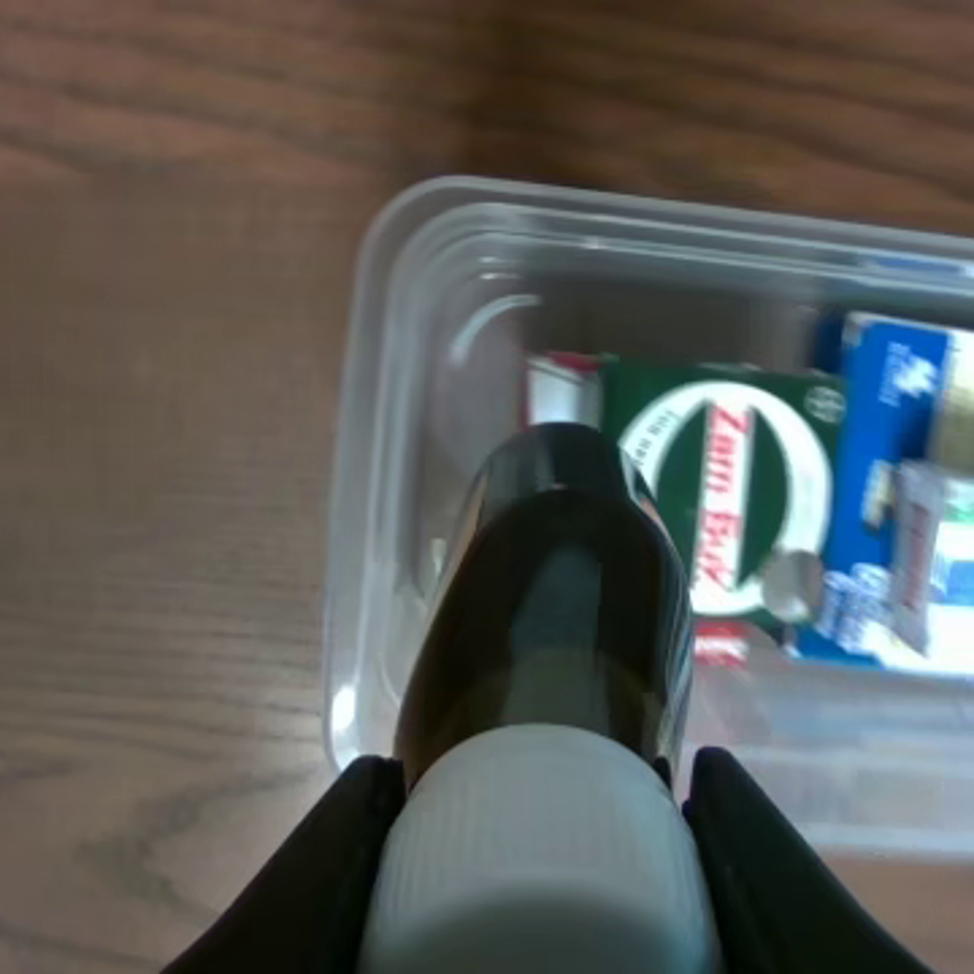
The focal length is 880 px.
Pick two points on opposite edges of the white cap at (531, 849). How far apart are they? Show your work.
True size ≈ 2.7 cm
Opposite edges: (385, 849), (693, 849)
Size in the image = 693 − 385 = 308 px
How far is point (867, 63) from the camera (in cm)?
26.2
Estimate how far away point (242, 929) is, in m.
0.059
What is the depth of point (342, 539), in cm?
27.6
